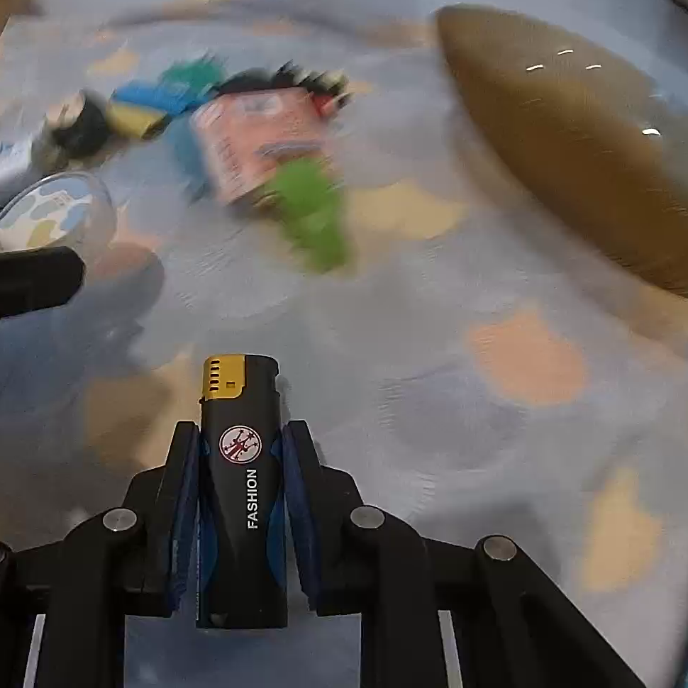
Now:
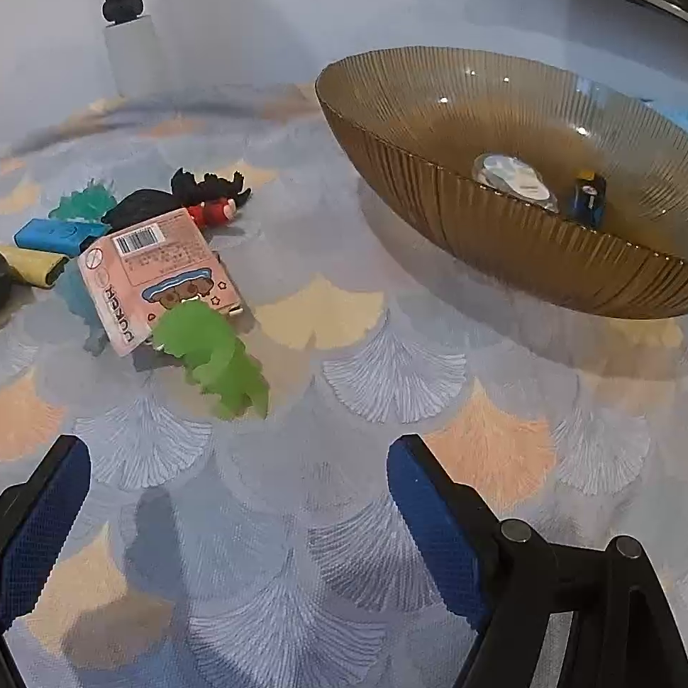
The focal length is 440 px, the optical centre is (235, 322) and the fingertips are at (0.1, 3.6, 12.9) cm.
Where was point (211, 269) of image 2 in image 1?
[322, 144]
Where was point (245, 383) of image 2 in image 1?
[339, 245]
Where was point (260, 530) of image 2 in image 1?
[337, 370]
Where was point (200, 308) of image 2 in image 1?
[310, 172]
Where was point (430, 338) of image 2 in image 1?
[498, 252]
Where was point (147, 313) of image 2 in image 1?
[261, 165]
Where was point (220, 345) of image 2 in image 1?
[324, 206]
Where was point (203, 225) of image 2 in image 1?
[314, 108]
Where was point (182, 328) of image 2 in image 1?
[295, 183]
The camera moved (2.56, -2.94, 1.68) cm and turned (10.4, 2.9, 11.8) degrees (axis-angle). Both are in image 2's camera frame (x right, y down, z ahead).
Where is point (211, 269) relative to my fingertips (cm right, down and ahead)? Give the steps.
In image 1: (322, 144)
Lens distortion: too large to triangulate
Depth by eye ≈ 18.4 cm
Right of the camera = (x - centre x) × depth / focal length = (211 - 235) × 18.4 / 440 = -1.0 cm
Down from the camera = (y - centre y) × depth / focal length = (269 - 322) × 18.4 / 440 = -2.2 cm
Offset = (right, down, depth) - fingertips = (-1.0, -2.2, 18.4) - (0.1, 3.6, 12.9) = (-1.1, -5.8, 5.5) cm
Between the fingers? no
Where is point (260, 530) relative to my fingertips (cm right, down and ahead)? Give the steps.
In image 1: (337, 370)
Lens distortion: too large to triangulate
Depth by eye ≈ 12.7 cm
Right of the camera ≈ 0.8 cm
Down from the camera ≈ 6.5 cm
Offset = (right, down, depth) - fingertips = (0.8, 6.5, 12.7) - (0.1, 3.6, 12.9) = (0.7, 2.9, -0.2) cm
Between the fingers? no
